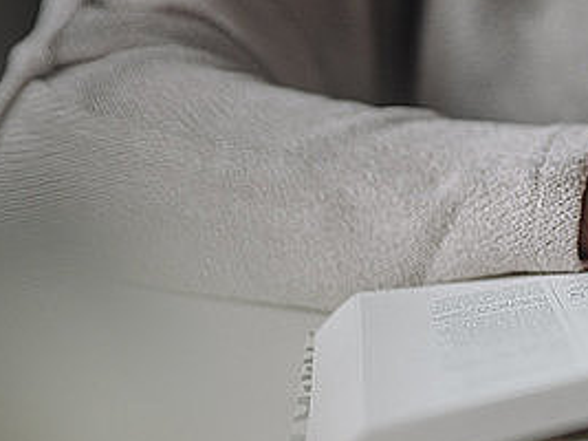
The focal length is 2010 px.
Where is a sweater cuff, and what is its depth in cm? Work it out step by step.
Position in the image: (564, 195)
Edges: (549, 272), (578, 126)
Span in the image = sqrt((578 - 549)**2 + (272 - 126)**2) = 149 px
Real span ~ 5.6 cm
Distance = focal length * real span / span in the image = 2010 * 5.6 / 149 = 75.5 cm
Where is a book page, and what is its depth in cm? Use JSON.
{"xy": [571, 336], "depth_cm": 62.5}
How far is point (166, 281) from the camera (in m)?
0.810
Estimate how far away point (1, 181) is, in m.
0.866
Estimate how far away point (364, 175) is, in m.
0.792
